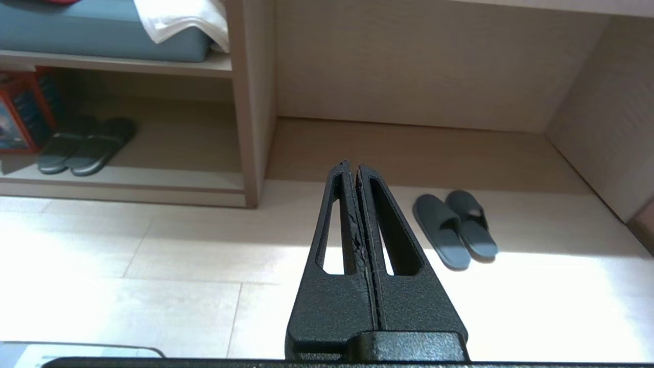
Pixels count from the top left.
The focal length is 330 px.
Operator: i need the depth for pixel [486, 224]
Round it.
Robot: around 0.99m
Operator: Find the depth of pixel [551, 148]. Round it.
Robot: around 1.36m
Operator: How much distance separates the camera from pixel [551, 241]? Round it.
Robot: around 0.99m
Operator: How far is it from pixel [551, 148] over to pixel [551, 241]? Round it.
Robot: around 0.55m
